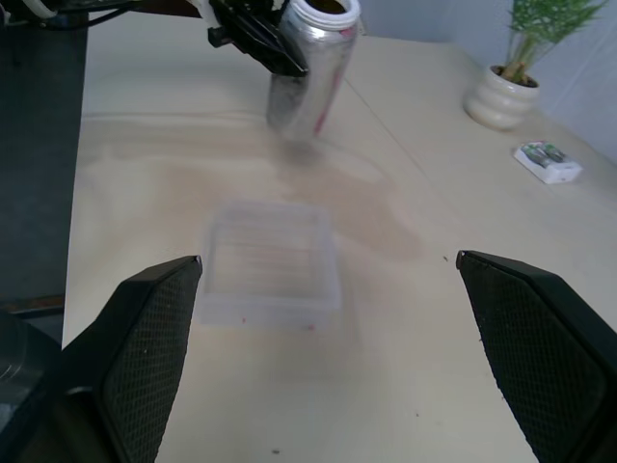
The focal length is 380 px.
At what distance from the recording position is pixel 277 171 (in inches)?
16.80

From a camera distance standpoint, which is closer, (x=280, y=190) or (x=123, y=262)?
(x=123, y=262)

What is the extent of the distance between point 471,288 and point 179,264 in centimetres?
7.3

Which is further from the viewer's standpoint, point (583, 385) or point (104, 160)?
point (104, 160)

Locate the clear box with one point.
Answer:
[271, 264]

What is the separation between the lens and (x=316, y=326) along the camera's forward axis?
0.295 meters

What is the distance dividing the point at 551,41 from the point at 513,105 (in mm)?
96

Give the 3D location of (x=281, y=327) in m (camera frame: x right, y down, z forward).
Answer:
(-0.016, 0.075, 0.288)

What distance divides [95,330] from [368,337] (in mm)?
258

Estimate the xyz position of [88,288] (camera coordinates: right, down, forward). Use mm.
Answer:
(-160, 45, 282)

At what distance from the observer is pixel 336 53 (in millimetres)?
309

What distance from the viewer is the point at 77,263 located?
0.295 m

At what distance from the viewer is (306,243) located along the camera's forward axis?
35.3 cm

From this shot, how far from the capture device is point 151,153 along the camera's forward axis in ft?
1.321

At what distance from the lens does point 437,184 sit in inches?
18.75

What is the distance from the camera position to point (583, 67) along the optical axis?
0.658 metres

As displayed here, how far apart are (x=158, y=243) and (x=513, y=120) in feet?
1.892

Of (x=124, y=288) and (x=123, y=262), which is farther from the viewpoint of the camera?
(x=123, y=262)
